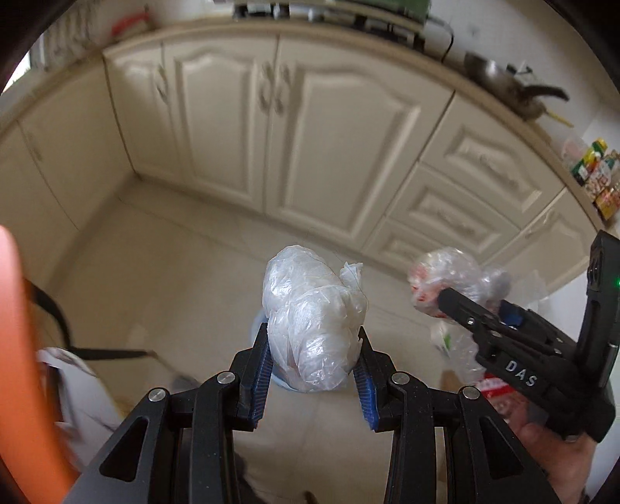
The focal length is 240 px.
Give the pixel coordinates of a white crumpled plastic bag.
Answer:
(314,322)

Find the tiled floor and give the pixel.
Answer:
[174,271]

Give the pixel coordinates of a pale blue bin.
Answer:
(257, 322)

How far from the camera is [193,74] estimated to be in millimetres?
257
